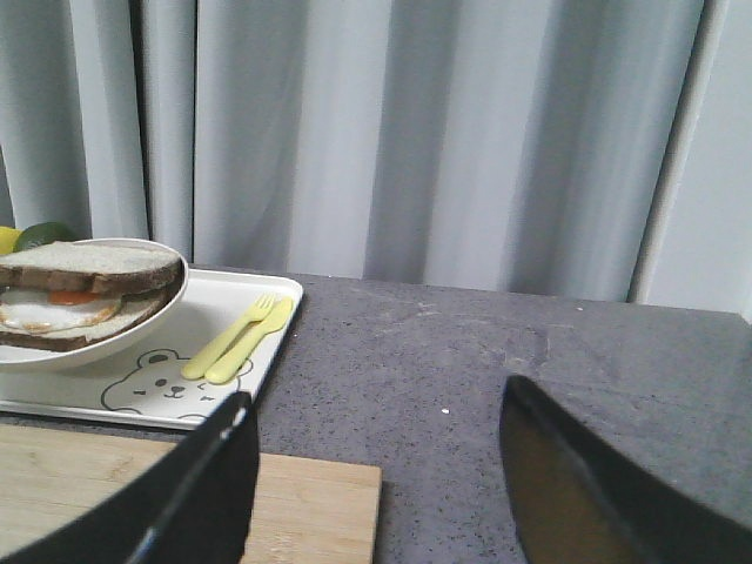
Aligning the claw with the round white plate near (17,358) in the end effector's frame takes 27.7cm left and 15.0cm down.
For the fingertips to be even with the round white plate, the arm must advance 29.4cm.
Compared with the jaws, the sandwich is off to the left.
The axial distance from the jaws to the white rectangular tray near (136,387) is 32.7cm.
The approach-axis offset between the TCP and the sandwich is 34.6cm.
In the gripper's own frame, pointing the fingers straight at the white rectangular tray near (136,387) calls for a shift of 20.5cm left and 19.6cm down.
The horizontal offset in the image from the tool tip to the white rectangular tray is 20.5cm left.
